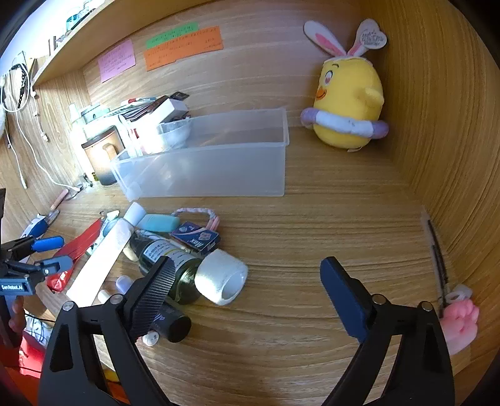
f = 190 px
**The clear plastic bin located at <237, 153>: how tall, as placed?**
73 mm

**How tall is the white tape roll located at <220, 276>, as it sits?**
38 mm

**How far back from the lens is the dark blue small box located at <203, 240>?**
177 mm

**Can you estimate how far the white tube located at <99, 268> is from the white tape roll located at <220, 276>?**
143 mm

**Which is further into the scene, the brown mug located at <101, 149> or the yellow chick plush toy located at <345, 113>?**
The brown mug

